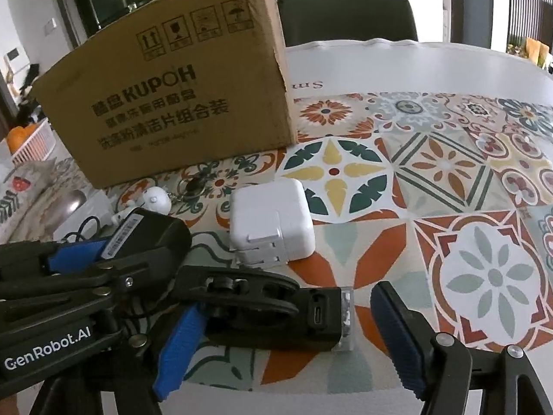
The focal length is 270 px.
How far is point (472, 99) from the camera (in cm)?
24.8
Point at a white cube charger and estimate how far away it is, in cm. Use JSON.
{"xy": [271, 221], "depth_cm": 13.6}
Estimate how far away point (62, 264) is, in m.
0.11
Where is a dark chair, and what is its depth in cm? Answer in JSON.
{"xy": [346, 18], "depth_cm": 55.9}
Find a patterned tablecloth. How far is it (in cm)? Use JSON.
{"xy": [481, 187], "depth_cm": 16.1}
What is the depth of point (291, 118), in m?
0.20
